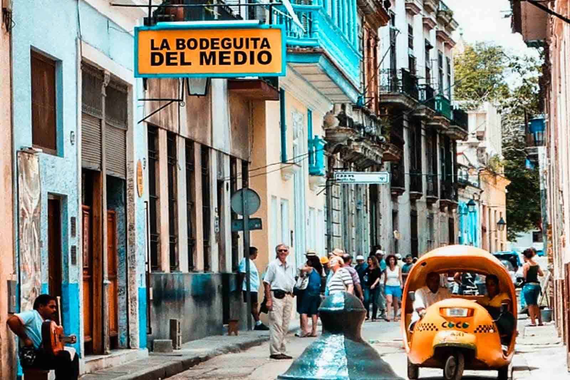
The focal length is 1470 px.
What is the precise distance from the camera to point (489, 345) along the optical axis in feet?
51.5

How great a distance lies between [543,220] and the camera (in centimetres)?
4141

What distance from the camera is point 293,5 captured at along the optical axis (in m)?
27.7

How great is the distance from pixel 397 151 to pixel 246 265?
21983 mm

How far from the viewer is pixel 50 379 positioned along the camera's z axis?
47.8 feet

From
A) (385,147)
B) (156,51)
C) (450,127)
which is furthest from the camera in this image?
(450,127)

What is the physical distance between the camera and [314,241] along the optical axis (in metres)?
36.5

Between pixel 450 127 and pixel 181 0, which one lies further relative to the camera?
pixel 450 127

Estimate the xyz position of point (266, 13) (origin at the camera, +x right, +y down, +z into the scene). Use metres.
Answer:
(-0.37, -3.53, 29.39)

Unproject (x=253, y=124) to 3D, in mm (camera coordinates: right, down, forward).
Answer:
(-634, -1300, 29312)

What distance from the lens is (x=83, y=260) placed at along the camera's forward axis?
1769 centimetres

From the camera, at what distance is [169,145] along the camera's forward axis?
22.6m

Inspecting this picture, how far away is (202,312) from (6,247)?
402 inches

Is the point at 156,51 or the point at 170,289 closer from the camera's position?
the point at 156,51

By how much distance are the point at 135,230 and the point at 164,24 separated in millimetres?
3105

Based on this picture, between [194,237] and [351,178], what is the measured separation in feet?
44.1

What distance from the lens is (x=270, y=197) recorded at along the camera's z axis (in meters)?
29.9

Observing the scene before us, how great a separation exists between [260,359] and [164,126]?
397 centimetres

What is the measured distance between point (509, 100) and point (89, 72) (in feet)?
171

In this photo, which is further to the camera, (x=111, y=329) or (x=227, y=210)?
(x=227, y=210)

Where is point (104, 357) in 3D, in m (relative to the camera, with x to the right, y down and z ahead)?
(-2.16, 2.01, 17.69)

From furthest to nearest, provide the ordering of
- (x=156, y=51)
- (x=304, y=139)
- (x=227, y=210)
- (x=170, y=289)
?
(x=304, y=139) → (x=227, y=210) → (x=170, y=289) → (x=156, y=51)

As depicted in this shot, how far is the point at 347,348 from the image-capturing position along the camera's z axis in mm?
4371
